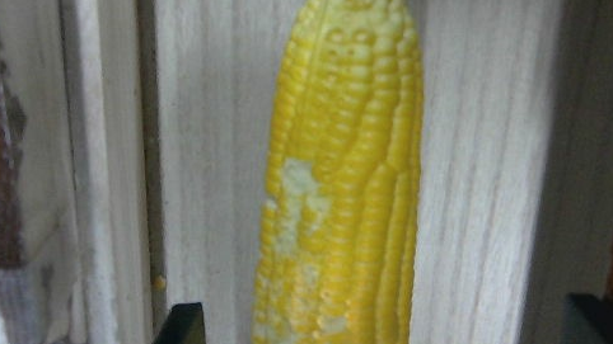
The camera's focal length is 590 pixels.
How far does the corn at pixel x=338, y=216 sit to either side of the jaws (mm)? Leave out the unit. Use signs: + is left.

11

